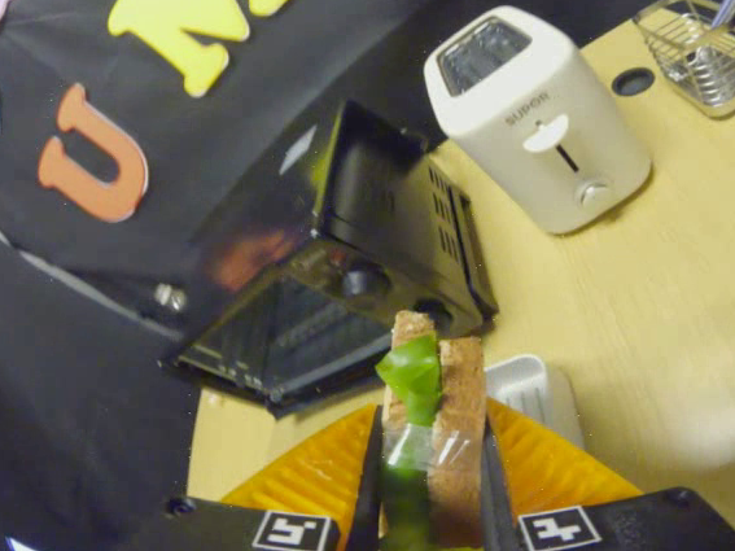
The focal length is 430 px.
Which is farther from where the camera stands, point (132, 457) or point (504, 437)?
point (132, 457)

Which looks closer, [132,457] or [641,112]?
[641,112]

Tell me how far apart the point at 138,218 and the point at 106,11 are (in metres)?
0.544

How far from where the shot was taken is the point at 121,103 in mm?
662

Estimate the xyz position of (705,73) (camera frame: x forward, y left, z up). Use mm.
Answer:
(245, -314, 210)

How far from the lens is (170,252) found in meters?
0.948

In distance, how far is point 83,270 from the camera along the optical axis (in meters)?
0.962

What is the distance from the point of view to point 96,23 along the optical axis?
0.520m

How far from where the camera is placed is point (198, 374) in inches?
16.79

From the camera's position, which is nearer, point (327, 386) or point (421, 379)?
point (421, 379)

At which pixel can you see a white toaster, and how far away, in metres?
[538,116], 0.271 metres

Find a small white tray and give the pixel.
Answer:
[536, 390]

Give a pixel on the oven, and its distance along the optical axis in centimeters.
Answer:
(357, 245), 27.7 centimeters

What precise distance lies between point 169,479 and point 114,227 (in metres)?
0.819

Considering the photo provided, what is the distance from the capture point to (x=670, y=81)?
318 millimetres

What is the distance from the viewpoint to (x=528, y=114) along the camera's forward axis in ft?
0.887

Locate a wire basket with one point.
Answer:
(700, 51)

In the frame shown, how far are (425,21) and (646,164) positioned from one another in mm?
431

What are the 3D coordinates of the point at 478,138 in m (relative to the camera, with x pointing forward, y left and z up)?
(0.292, -0.084, 0.118)

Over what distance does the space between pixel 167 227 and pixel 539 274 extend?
0.825 metres

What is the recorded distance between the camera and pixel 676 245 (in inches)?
11.23
